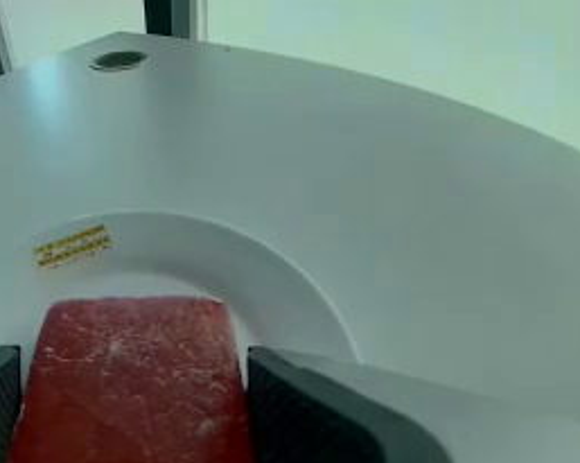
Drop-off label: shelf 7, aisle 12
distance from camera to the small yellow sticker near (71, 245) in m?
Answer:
In this image, the depth of the small yellow sticker near (71, 245) is roughly 0.129 metres.
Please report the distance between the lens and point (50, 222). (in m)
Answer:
Looking through the camera, point (50, 222) is about 0.145 metres away.
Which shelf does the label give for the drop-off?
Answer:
The label gives shelf 7.
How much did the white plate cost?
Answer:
I can't tell the plate's price from this photo.
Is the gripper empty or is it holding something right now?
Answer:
Holding something
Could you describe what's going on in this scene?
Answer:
A gripper with dark fingers has a red, block-like object between them, in front of a white plate. The plate sits on a pale table with a curved edge, and there is a dark round fitting near the far side.
